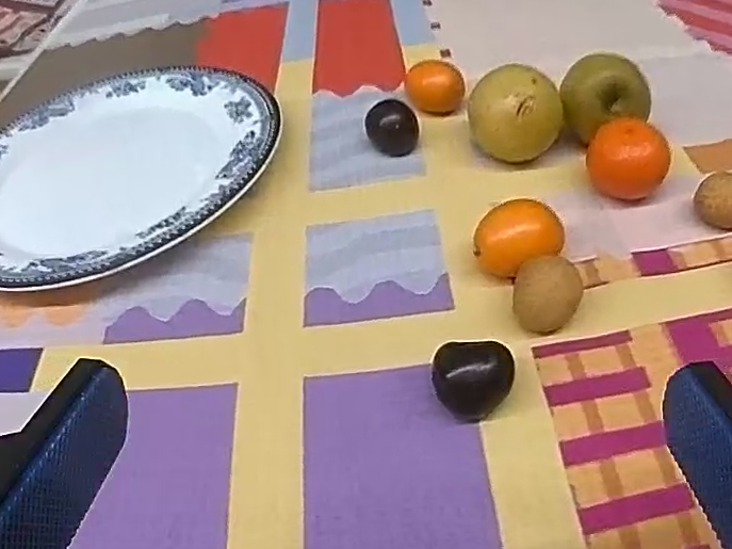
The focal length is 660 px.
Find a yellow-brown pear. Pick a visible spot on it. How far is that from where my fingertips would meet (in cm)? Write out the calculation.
Where the fingertips would meet: pixel (394, 351), depth ≈ 13.1 cm
Yellow-brown pear: pixel (515, 112), depth ≈ 30.6 cm
Ahead = object depth - fingertip depth = 30.6 - 13.1 = 17.5 cm
Right of the fingertips ≈ 5.7 cm
Down from the fingertips ≈ -6.7 cm
Distance = sqrt(ahead^2 + right^2 + down^2) = sqrt(17.5^2 + 5.7^2 + (-6.7)^2) = 19.6 cm
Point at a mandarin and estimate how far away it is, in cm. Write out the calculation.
Position in the image: (628, 158)
Opposite edges: (629, 115), (629, 203)
Size in the image = 203 - 115 = 88 px
True size ≈ 4.1 cm
Depth = focal length * true size / size in the image = 660 * 4.1 / 88 = 30.7 cm
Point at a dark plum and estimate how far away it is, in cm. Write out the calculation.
Position in the image: (474, 377)
Opposite edges: (432, 381), (514, 381)
Size in the image = 514 - 432 = 82 px
True size ≈ 2.8 cm
Depth = focal length * true size / size in the image = 660 * 2.8 / 82 = 22.5 cm
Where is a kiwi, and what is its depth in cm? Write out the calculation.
Position in the image: (547, 293)
Opposite edges: (548, 256), (548, 334)
Size in the image = 334 - 256 = 78 px
True size ≈ 2.9 cm
Depth = focal length * true size / size in the image = 660 * 2.9 / 78 = 24.5 cm
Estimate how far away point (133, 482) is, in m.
0.20
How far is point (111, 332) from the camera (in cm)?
26.1
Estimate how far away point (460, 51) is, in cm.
44.4
